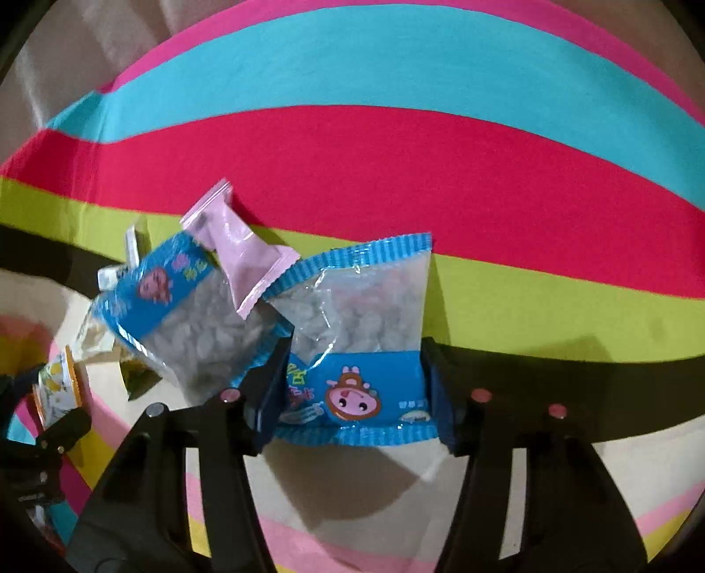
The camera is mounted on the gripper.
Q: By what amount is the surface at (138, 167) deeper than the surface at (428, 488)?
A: Something like 2.4 inches.
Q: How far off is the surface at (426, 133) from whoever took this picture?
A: 3.8 inches from the camera.
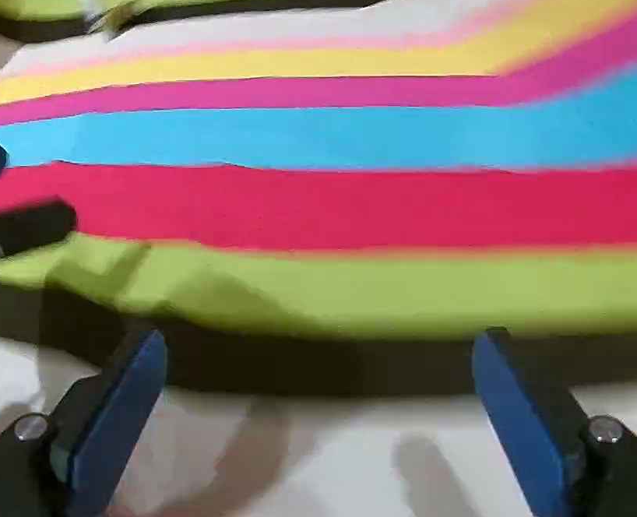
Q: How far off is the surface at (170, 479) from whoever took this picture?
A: 7.6 inches from the camera.
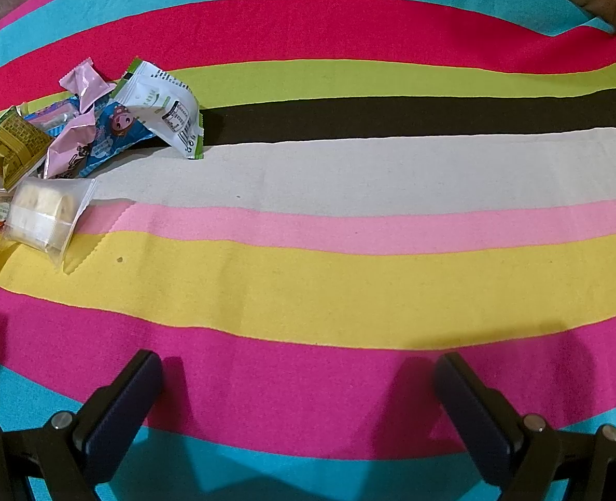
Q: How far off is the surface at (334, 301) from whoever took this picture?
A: 4.7 inches from the camera.
